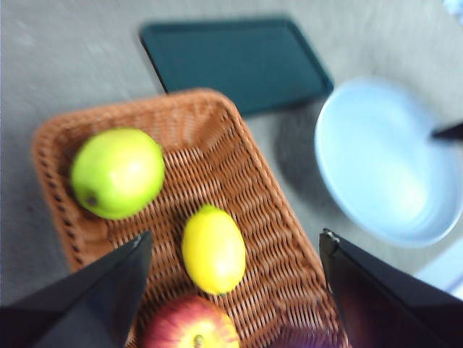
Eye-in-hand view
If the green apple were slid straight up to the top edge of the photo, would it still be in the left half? Yes
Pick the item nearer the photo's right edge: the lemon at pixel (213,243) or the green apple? The lemon
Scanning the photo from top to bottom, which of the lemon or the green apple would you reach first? The green apple
